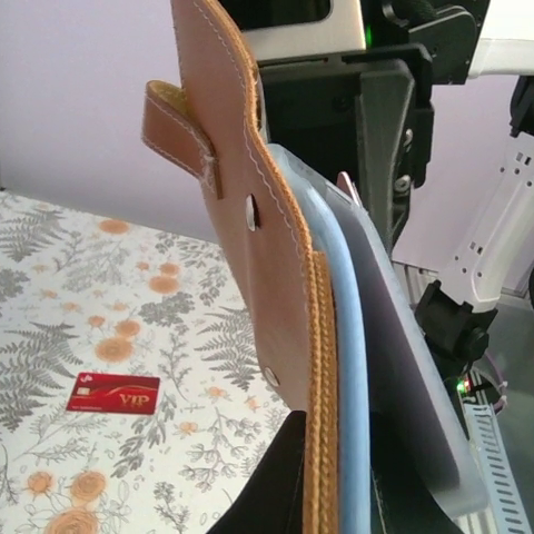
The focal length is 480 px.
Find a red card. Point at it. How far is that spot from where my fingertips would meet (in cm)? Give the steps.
Where the fingertips would meet: pixel (337, 440), depth ≈ 9.5 cm
Red card: pixel (111, 394), depth ≈ 50.9 cm
Forward = object depth − fingertip depth = 50.9 − 9.5 = 41.4 cm
Right of the fingertips ≈ -23.2 cm
Down from the fingertips ≈ 10.2 cm
Distance = √(forward² + right² + down²) = √(41.4² + (-23.2)² + 10.2²) = 48.5 cm
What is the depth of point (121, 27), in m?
0.727
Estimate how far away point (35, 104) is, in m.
0.787
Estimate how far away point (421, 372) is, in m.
0.076
